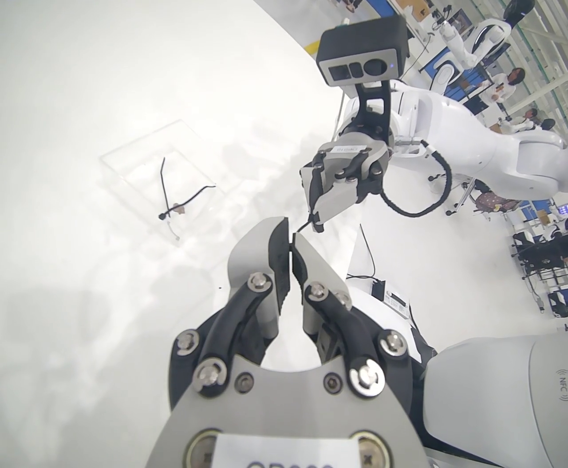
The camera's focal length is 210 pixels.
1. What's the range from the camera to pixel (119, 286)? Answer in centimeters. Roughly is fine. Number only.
18
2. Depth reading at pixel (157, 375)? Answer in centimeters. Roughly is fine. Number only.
17
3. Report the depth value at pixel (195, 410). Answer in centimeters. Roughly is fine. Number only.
5
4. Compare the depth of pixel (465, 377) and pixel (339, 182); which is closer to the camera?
pixel (339, 182)
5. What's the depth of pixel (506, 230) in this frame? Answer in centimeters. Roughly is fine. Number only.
384
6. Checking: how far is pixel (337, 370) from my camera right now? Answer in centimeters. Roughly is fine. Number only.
6
